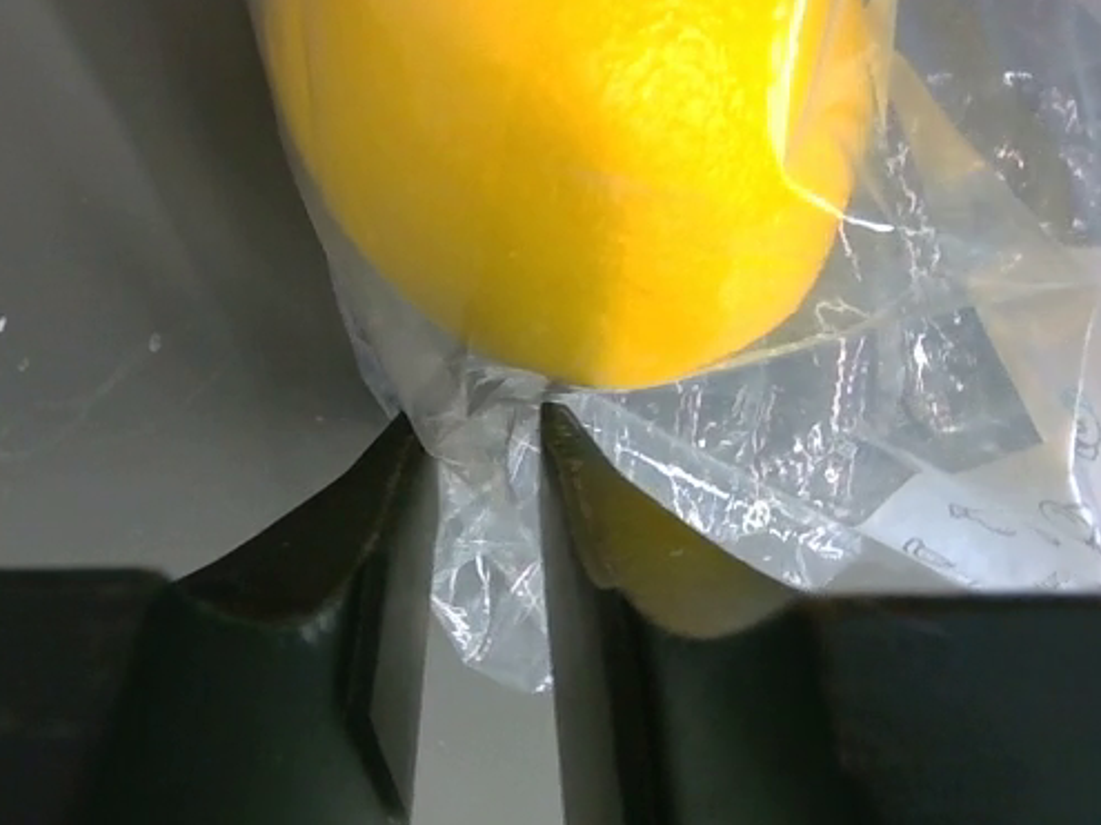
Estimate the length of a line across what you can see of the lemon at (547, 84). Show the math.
Physical size ≈ 7.9 cm
Opposite edges: (274, 84), (868, 84)
Size in the image = 868 − 274 = 594 px
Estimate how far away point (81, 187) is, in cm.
12.0
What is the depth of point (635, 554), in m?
0.09
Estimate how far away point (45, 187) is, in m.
0.12
